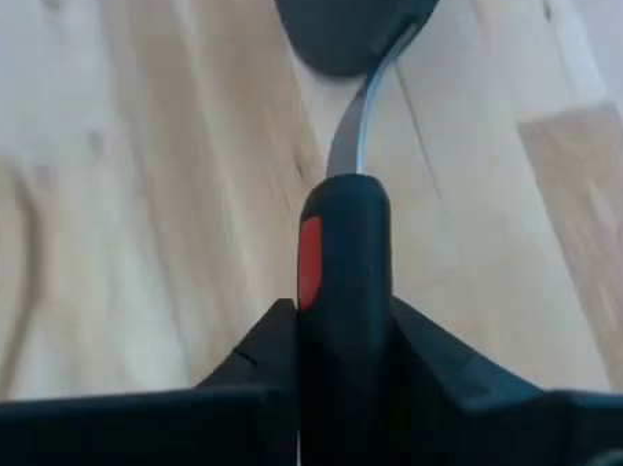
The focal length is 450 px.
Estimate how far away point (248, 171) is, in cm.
18.7
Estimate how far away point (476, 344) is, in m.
0.177
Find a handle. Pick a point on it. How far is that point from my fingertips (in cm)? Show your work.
Where the fingertips would meet: pixel (345, 319), depth ≈ 11.0 cm
Handle: pixel (345, 274), depth ≈ 8.7 cm
Forward = object depth − fingertip depth = 8.7 − 11.0 = -2.3 cm
Right of the fingertips ≈ -0.2 cm
Down from the fingertips ≈ -1.3 cm
Straight-line distance = √(forward² + right² + down²) = √((-2.3)² + (-0.2)² + (-1.3)²) = 2.6 cm
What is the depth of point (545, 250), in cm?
18.3
